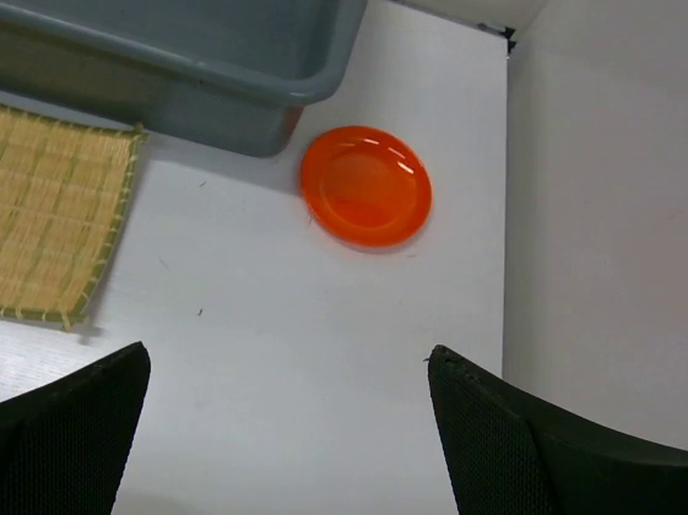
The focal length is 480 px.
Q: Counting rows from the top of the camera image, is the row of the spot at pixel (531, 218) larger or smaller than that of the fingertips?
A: Smaller
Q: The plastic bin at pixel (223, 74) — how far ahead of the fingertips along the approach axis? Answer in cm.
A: 29.6cm
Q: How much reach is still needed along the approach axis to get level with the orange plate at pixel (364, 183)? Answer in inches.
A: 14.0in
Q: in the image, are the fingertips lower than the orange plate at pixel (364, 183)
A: Yep
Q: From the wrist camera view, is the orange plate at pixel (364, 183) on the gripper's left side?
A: Nope
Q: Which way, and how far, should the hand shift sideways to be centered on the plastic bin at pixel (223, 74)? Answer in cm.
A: Left 6.2cm
